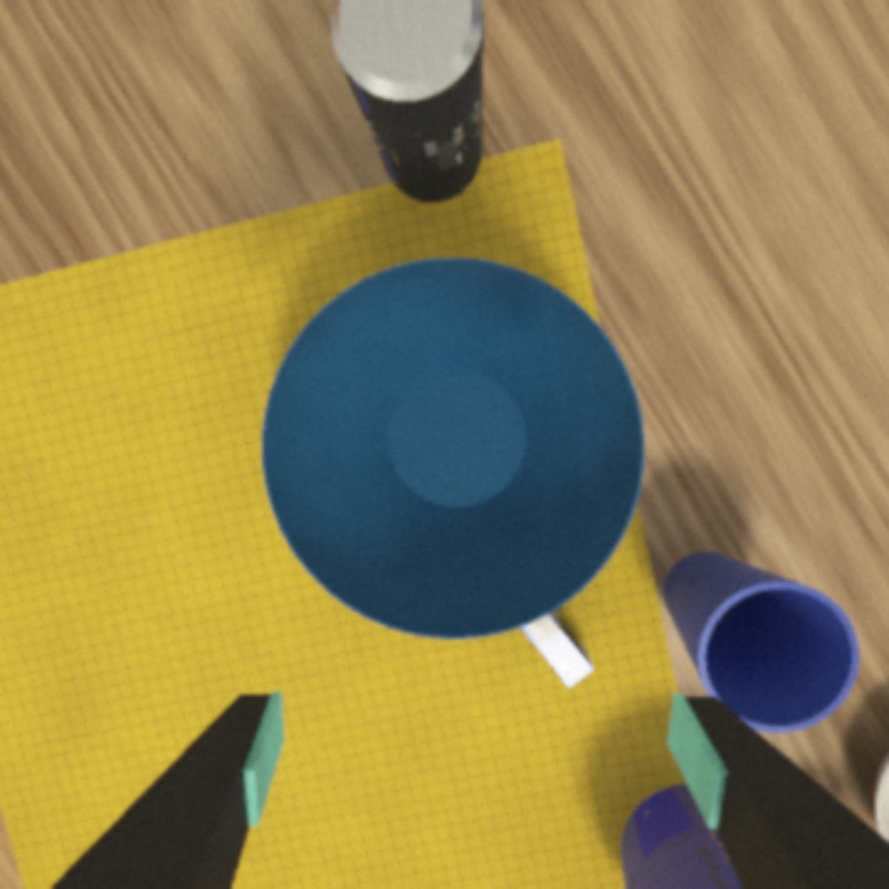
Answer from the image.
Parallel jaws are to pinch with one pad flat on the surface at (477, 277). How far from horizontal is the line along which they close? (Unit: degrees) 15 degrees
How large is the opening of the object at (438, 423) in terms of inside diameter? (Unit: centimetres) 16cm
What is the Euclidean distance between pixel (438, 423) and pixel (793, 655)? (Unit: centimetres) 21cm
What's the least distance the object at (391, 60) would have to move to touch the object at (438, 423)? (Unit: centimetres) 5cm
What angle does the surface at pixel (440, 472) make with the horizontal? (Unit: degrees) 0 degrees
